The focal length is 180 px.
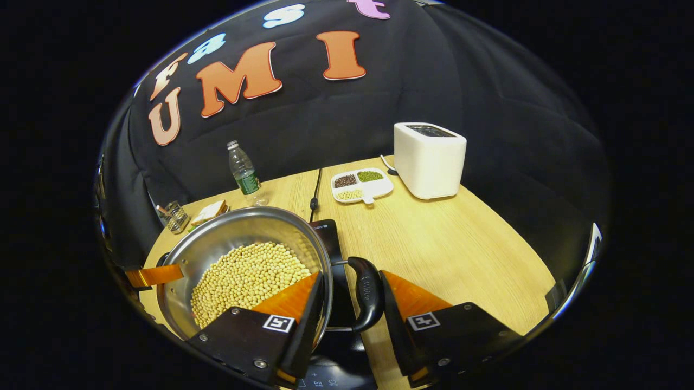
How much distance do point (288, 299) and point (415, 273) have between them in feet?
0.63

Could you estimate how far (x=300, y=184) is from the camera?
0.54m

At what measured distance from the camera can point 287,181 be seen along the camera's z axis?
1.904ft

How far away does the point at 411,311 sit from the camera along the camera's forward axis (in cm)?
7.3

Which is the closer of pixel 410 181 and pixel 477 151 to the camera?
pixel 410 181

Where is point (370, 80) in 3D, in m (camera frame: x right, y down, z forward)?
(0.080, -0.493, 0.485)

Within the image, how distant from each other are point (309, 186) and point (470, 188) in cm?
74.2

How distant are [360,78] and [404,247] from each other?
62.4cm

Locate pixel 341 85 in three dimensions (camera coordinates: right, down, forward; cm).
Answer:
(-2.2, -46.0, 48.8)

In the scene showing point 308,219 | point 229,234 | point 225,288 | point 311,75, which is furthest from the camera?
point 311,75

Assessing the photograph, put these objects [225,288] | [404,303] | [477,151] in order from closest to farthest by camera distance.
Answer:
[404,303] → [225,288] → [477,151]

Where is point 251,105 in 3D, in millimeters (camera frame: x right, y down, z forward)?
(-350, -389, 468)

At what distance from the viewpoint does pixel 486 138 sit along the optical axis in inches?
20.89

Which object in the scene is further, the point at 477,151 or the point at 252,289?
the point at 477,151

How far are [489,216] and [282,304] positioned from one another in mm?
384

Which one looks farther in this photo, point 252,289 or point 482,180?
point 482,180

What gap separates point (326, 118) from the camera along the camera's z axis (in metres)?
0.56

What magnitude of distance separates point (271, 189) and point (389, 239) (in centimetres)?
44.0

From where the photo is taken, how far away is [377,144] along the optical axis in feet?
2.13

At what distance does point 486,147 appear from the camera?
0.55 meters

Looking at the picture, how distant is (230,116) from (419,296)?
30.36 inches

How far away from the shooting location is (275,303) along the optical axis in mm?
84

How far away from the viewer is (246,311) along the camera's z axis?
63 millimetres
